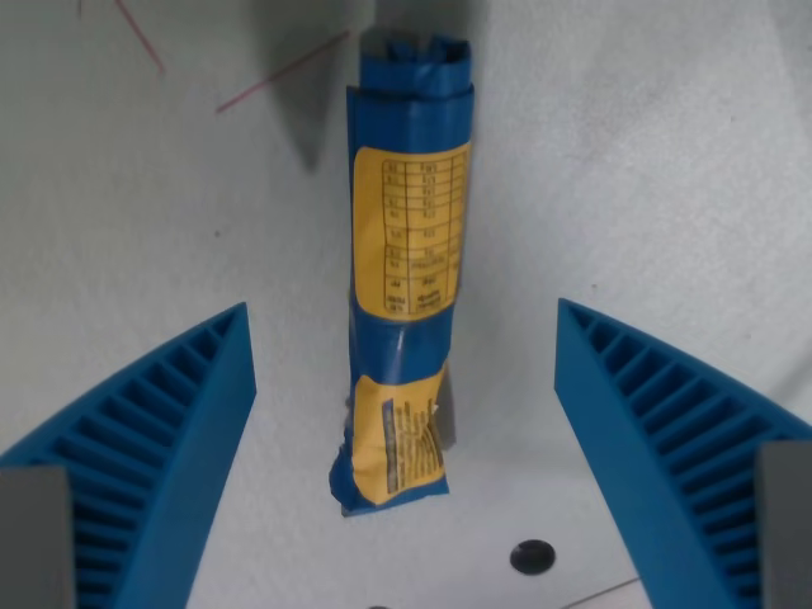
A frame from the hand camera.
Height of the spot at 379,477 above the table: 3.1 cm
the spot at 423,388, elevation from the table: 3.3 cm
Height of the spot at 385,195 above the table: 3.3 cm
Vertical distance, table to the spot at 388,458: 3.2 cm
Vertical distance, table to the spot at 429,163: 3.6 cm
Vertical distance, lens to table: 23.3 cm
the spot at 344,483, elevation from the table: 2.7 cm
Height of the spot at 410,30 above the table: 0.0 cm
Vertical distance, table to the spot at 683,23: 0.0 cm
